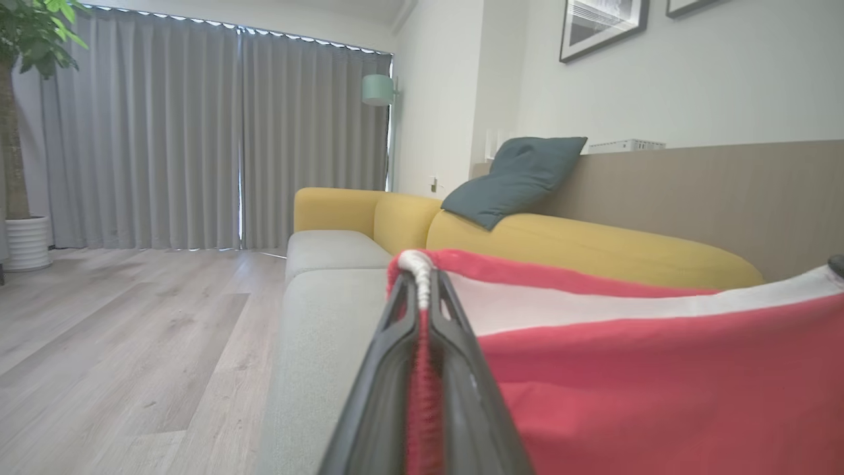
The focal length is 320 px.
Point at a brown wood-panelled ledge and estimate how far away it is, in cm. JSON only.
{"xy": [726, 191], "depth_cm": 67.5}
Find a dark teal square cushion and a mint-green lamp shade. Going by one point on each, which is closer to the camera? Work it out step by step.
Dark teal square cushion: at (521, 181), depth ≈ 108.8 cm
Mint-green lamp shade: at (377, 90), depth ≈ 283.1 cm
Depths: 108.8 < 283.1
Answer: dark teal square cushion
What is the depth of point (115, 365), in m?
1.188
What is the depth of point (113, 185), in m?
2.782
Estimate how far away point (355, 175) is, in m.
3.493
